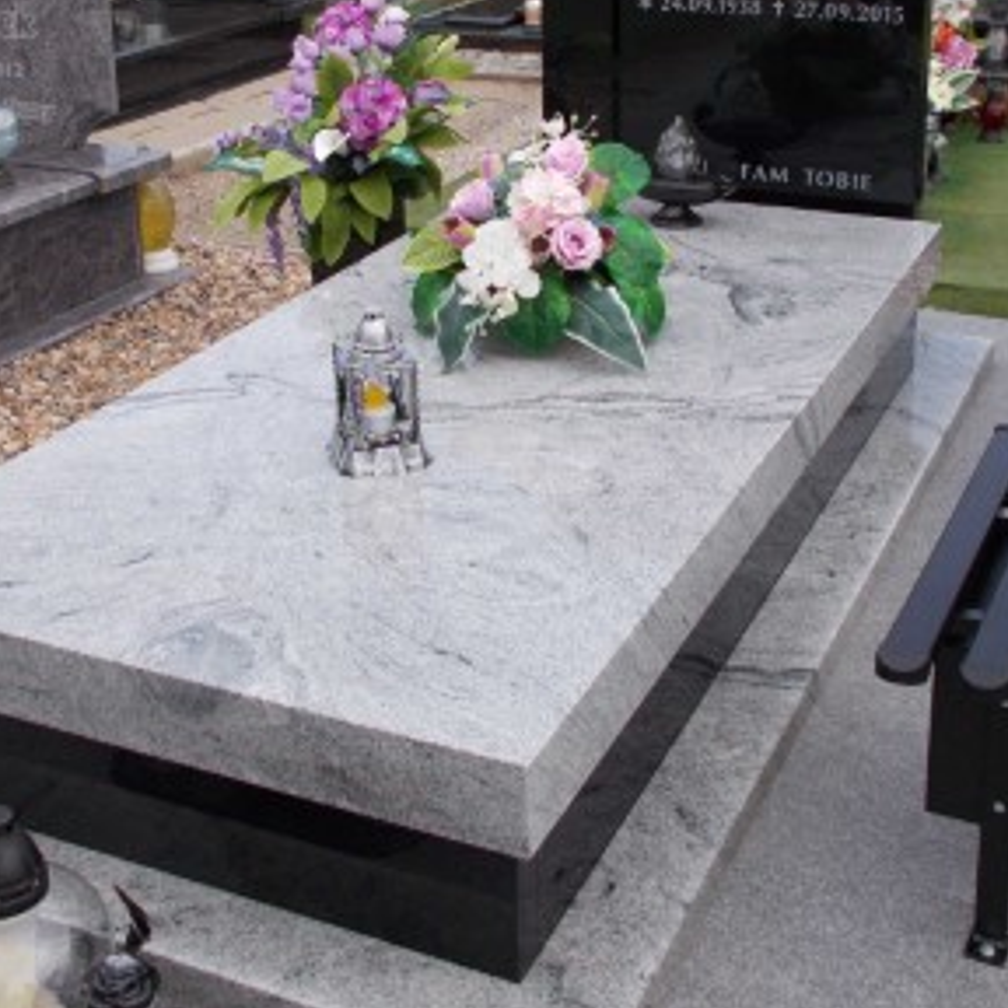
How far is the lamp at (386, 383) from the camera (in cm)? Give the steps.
Edges: (368, 310), (386, 470)
Actual size ≈ 23.2 cm
Size in pixels = √((386 - 368)² + (470 - 310)²) = 161 px
Focal length ≈ 1680 px
Depth = focal length × actual size / size in pixels = 1680 × 23.2 / 161 = 242.1 cm
